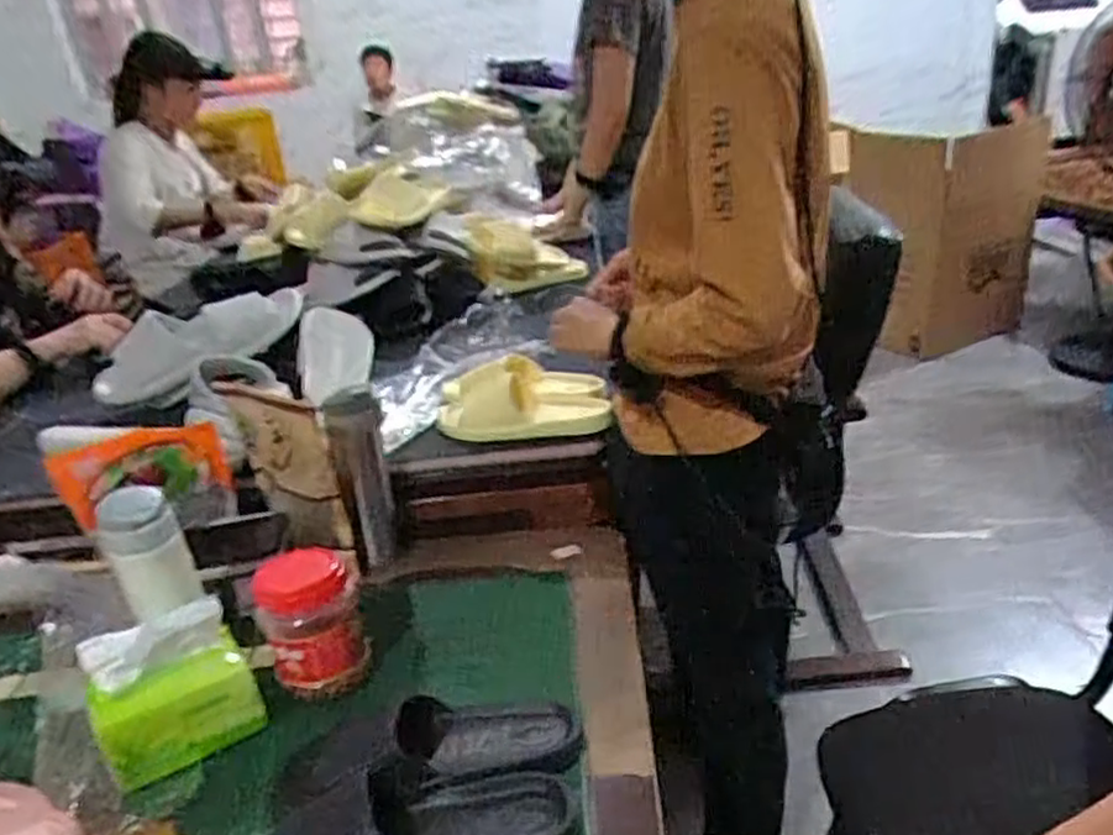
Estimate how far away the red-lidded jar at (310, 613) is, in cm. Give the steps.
Endpoints: (296, 548), (326, 695)
True size ≈ 15.2 cm
Size in pixels = √((326 - 296)² + (695 - 548)²) = 150 px
Focal length ≈ 860 px
Depth = focal length × true size / size in pixels = 860 × 15.2 / 150 = 87.1 cm
